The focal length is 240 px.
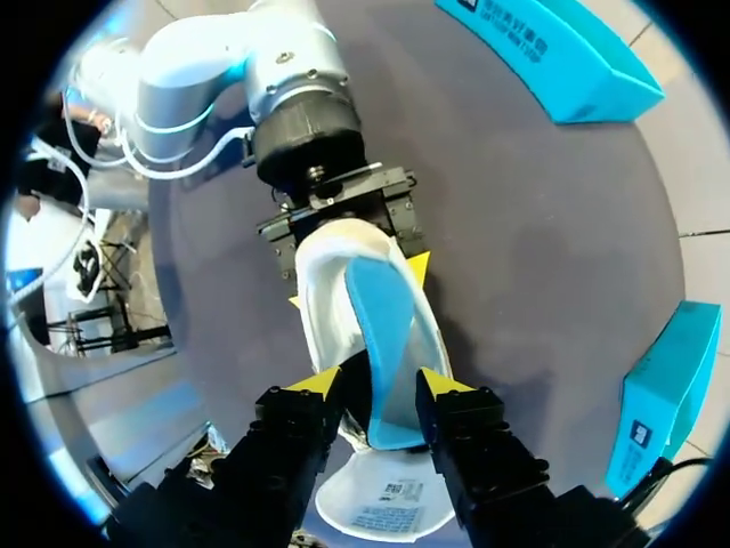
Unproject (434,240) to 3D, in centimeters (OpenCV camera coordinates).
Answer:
(5.3, -4.0, 23.1)

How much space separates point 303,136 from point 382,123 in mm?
173

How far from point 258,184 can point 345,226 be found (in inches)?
7.50

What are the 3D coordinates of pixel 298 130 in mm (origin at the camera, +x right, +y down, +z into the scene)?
(-42, -76, 99)

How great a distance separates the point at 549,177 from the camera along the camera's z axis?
0.218m

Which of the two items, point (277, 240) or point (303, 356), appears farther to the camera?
point (303, 356)

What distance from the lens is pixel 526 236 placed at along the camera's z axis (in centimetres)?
22.3

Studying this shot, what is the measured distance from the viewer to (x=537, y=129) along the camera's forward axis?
8.49 inches

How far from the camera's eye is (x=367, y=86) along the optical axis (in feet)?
0.756

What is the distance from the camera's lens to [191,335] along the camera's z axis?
258 millimetres

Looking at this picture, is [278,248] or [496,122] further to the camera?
[496,122]

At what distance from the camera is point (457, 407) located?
0.081m

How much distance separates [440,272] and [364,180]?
116 millimetres

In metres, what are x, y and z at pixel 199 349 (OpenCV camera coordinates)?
(-0.256, 0.097, 0.257)

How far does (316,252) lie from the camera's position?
116 millimetres

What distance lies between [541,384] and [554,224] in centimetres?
19.1

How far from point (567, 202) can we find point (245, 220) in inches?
15.32

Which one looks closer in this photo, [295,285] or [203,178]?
[295,285]

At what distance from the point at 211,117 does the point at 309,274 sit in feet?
1.231

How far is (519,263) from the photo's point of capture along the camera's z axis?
0.225 meters

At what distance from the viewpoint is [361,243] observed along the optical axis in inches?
4.74
